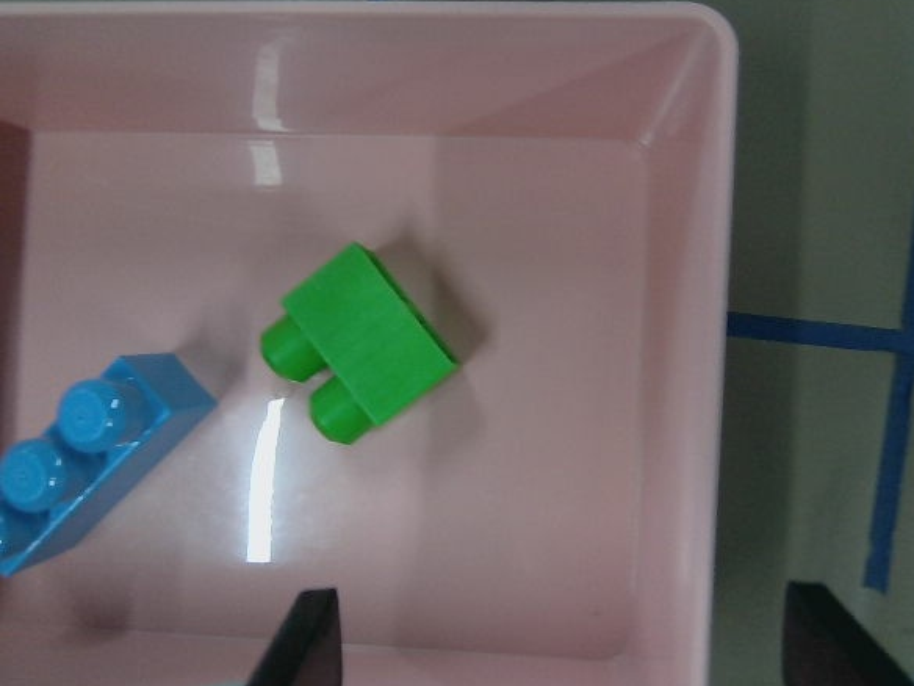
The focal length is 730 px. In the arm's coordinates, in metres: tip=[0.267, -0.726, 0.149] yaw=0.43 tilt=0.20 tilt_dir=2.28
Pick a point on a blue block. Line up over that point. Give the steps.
Blue block: at (119, 422)
Spot straight below the gripper: (553, 503)
Error right in the picture ≈ -0.154 m
Error up in the picture ≈ 0.039 m
Picture right, in the arm's axes = (cos(yaw), sin(yaw)) = (cos(0.43), sin(0.43)) = (0.909, 0.417)
Picture up, in the arm's axes = (-sin(yaw), cos(yaw)) = (-0.417, 0.909)
Move = error right × picture right + error up × picture up = -0.154 × (0.909, 0.417) + 0.039 × (-0.417, 0.909) = (-0.156, -0.029) m
Goal = tip + move = (0.267, -0.726) + (-0.156, -0.029) = (0.111, -0.755) m
Length of the move = √((-0.156)² + (-0.029)²) = 0.159 m
Lined up before moving (within 0.02 m)? 0.159 ≥ 0.02, so no
